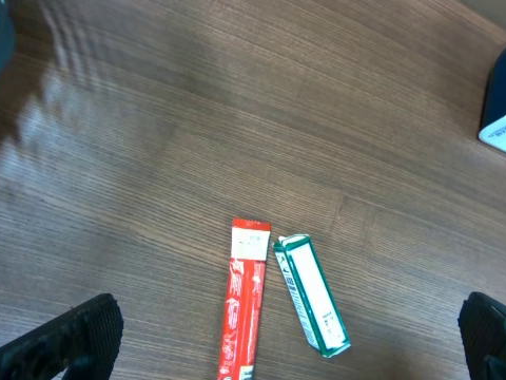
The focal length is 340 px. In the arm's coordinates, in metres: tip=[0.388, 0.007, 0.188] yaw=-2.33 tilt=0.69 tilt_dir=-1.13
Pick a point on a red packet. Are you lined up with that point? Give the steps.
Red packet: pixel (251, 231)
Going straight down, the gripper lands at: (221, 271)
Error right in the picture ≈ 0.022 m
Error up in the picture ≈ 0.033 m
Picture right, in the arm's axes = (cos(yaw), sin(yaw)) = (cos(-2.33), sin(-2.33)) = (-0.688, -0.725)
Picture up, in the arm's axes = (-sin(yaw), cos(yaw)) = (0.725, -0.688)
Move = error right * picture right + error up * picture up = 0.022 * (-0.688, -0.725) + 0.033 * (0.725, -0.688) = (0.009, -0.039) m
Goal = tip + move = (0.388, 0.007) + (0.009, -0.039) = (0.397, -0.032) m
Length of the move = sqrt(0.009^2 + (-0.039)^2) = 0.040 m
Lined up (within 0.02 m)? 0.040 >= 0.02, so no
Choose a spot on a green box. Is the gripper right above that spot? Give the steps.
Green box: pixel (320, 320)
Going straight down, the gripper lands at: (221, 271)
Error right in the picture ≈ 0.075 m
Error up in the picture ≈ -0.035 m
Picture right, in the arm's axes = (cos(yaw), sin(yaw)) = (cos(-2.33), sin(-2.33)) = (-0.688, -0.725)
Picture up, in the arm's axes = (-sin(yaw), cos(yaw)) = (0.725, -0.688)
Move = error right * picture right + error up * picture up = 0.075 * (-0.688, -0.725) + (-0.035) * (0.725, -0.688) = (-0.077, -0.030) m
Goal = tip + move = (0.388, 0.007) + (-0.077, -0.030) = (0.311, -0.023) m
Length of the move = sqrt((-0.077)^2 + (-0.030)^2) = 0.083 m
Lined up (within 0.02 m)? 0.083 >= 0.02, so no
